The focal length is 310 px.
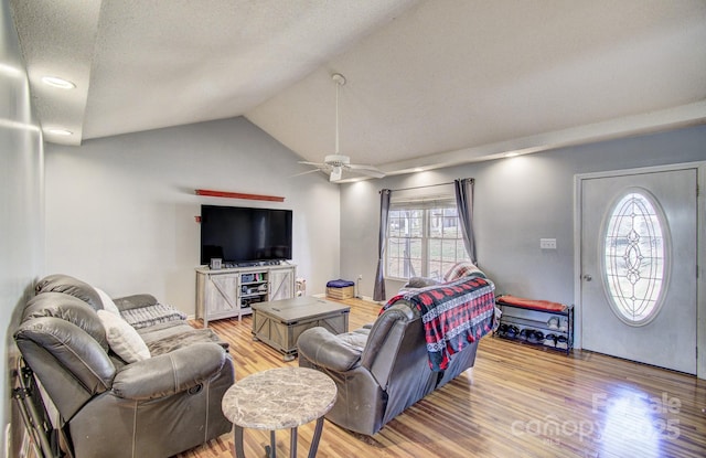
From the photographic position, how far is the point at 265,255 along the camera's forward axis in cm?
573

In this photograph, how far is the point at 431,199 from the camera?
5527mm

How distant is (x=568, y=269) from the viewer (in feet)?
13.3

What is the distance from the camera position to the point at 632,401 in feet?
9.18

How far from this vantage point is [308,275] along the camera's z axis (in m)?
6.70

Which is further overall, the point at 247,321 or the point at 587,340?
the point at 247,321

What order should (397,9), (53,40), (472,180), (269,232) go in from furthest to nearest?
1. (269,232)
2. (472,180)
3. (397,9)
4. (53,40)

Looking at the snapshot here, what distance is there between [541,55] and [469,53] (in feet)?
2.10

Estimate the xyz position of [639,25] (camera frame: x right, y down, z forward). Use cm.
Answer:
(227, -161, 250)

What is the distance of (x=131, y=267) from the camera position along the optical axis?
15.0 ft

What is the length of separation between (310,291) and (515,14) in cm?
565

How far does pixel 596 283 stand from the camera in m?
3.86

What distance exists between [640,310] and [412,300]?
322 centimetres

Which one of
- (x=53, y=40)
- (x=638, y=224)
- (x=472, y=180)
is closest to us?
(x=53, y=40)

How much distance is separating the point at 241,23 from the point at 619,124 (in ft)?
13.0

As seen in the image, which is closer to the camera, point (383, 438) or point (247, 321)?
point (383, 438)

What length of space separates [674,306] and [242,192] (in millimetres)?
6084

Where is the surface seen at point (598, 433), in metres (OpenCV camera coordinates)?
(1.84, 1.53, 2.36)

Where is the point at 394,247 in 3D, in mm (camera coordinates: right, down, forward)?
(807, 366, 6148)

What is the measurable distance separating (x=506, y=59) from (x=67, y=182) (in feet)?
17.9

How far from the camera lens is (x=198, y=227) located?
5160mm

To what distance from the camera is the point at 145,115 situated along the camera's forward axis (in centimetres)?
369
